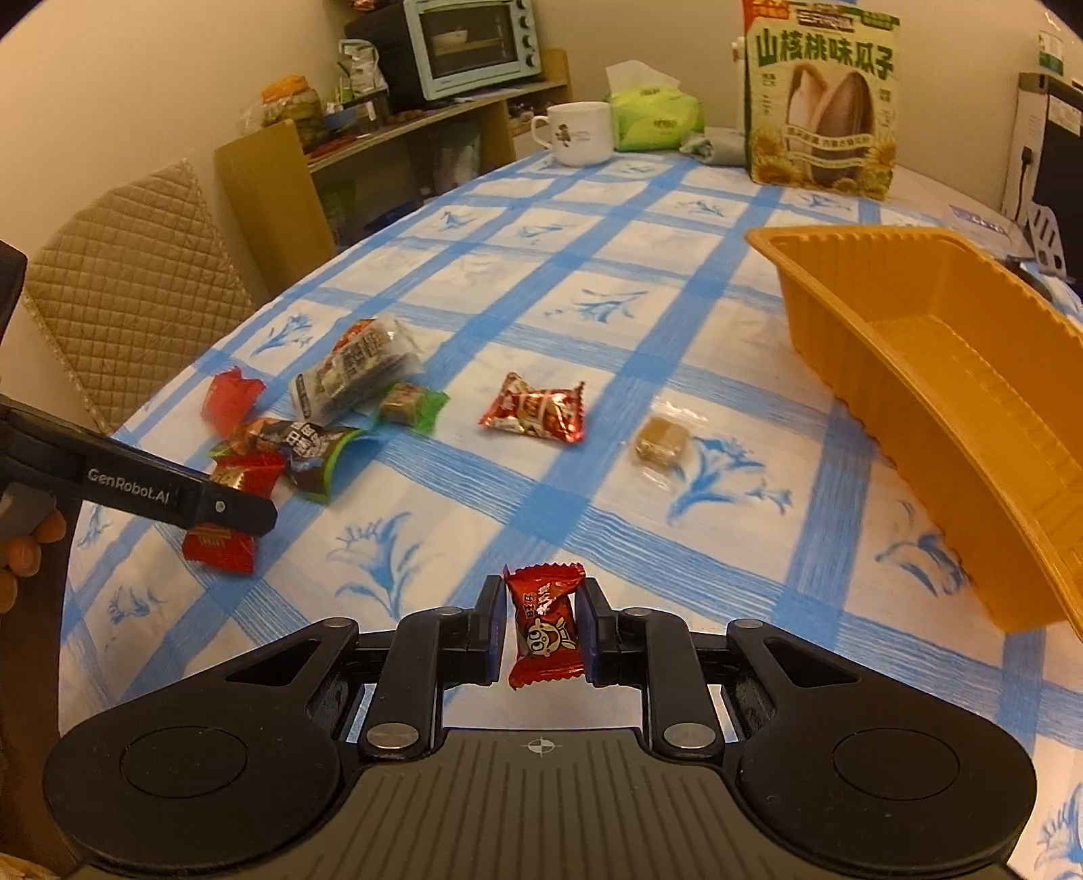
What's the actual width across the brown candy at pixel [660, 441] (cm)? 2.4 centimetres wide.
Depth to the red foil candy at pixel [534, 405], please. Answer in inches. It's roughly 9.9 inches from the lens.
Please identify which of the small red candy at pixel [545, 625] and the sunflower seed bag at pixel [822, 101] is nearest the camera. The small red candy is closer to the camera.
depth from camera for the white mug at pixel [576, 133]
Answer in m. Maybe 0.539 metres.
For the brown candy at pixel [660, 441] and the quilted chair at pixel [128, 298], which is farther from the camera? That's the quilted chair.
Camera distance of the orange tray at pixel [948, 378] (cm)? Close to 24.4 centimetres.
